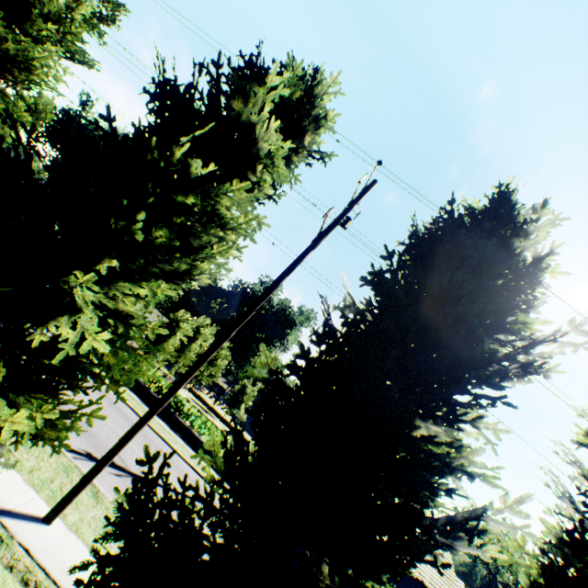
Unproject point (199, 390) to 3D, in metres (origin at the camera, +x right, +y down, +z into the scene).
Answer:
(-20.74, 21.35, 64.75)

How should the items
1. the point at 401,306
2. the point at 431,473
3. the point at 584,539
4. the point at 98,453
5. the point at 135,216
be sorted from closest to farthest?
the point at 431,473, the point at 135,216, the point at 401,306, the point at 584,539, the point at 98,453

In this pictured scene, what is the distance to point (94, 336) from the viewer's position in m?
3.79

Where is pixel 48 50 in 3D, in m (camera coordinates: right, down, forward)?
(-5.69, -5.65, 6.80)

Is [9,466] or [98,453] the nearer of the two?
[9,466]

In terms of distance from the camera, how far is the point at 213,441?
5652 mm

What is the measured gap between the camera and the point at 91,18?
7.62 meters

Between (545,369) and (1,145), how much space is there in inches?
348

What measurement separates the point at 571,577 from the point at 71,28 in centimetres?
1534

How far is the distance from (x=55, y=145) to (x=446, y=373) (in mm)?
68382

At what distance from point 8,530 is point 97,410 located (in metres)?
3.02

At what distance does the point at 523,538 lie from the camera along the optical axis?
20.9 feet

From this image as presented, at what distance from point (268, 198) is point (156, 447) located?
1344 centimetres

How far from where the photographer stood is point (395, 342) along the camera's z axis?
4109 mm

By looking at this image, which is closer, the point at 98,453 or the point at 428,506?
the point at 428,506

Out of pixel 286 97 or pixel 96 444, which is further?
pixel 96 444

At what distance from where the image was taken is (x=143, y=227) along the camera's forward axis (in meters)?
4.61

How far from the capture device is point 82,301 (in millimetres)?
4016

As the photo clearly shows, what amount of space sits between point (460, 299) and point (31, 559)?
7886mm

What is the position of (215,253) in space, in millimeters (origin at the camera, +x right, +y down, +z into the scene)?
(-1376, -716, 5148)

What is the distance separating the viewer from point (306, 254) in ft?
28.0

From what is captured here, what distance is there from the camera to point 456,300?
4258mm

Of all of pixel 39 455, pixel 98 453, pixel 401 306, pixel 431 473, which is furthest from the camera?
pixel 98 453
